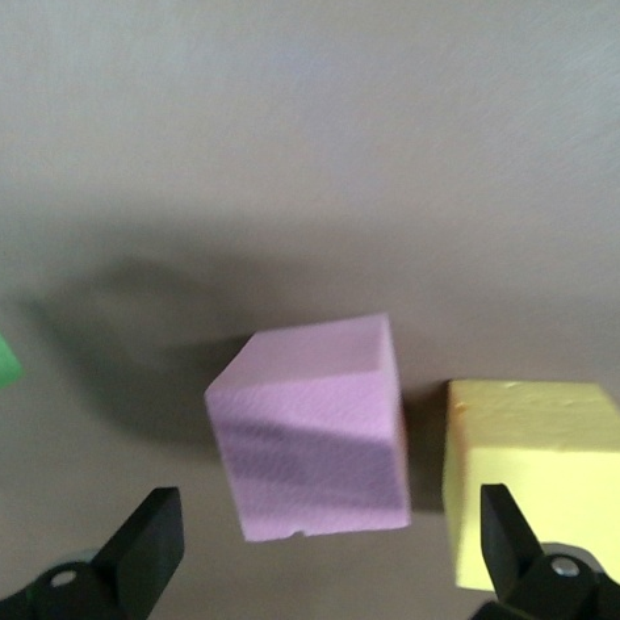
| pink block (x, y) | (x=313, y=430) |
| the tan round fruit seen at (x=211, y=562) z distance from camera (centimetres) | Not in view. |
